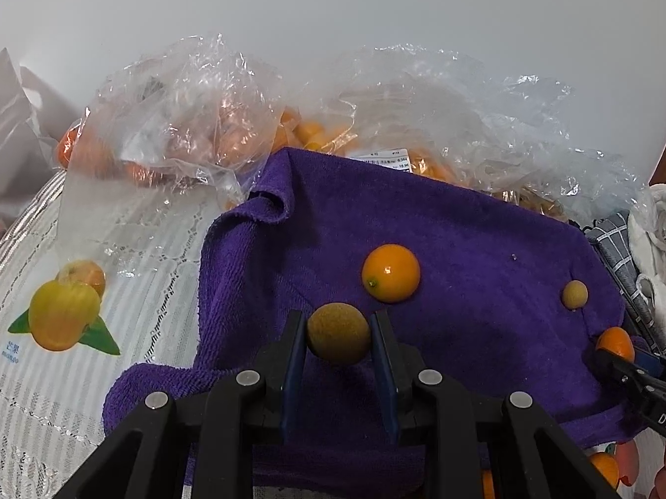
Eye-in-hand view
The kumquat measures 3.4 cm across.
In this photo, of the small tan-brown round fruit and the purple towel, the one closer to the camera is the small tan-brown round fruit.
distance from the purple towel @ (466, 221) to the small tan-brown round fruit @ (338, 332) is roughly 18.7 cm
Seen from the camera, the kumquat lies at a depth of 16.4 cm.
